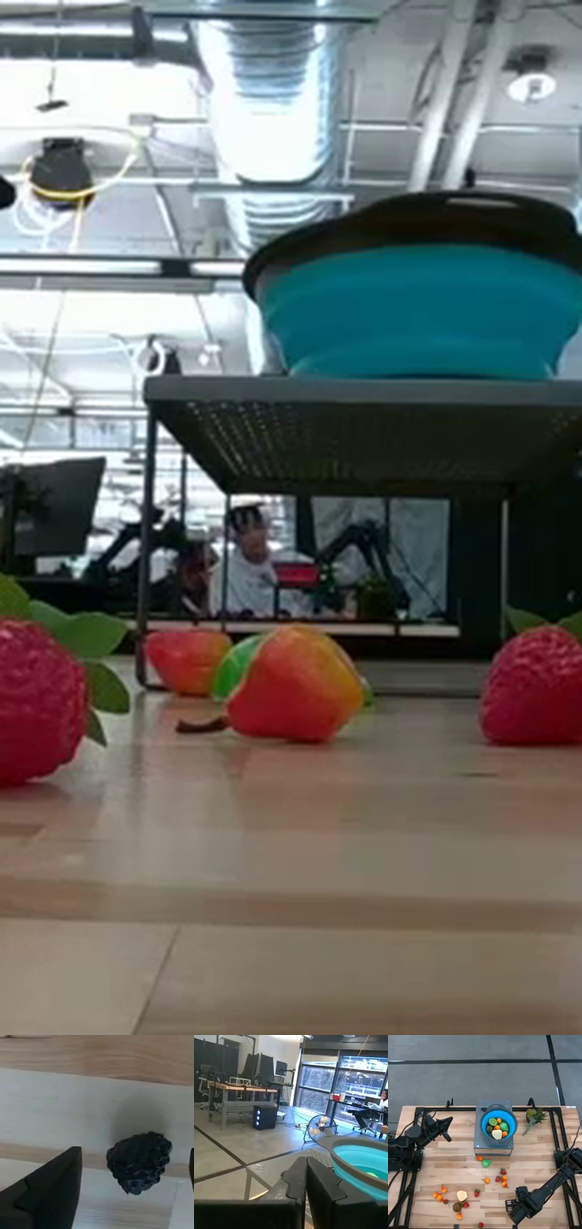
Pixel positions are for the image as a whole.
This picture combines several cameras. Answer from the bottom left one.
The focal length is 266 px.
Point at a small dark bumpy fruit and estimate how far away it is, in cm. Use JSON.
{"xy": [139, 1161], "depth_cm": 10.2}
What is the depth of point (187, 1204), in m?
0.131
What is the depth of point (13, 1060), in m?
0.110
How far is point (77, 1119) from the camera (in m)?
0.118
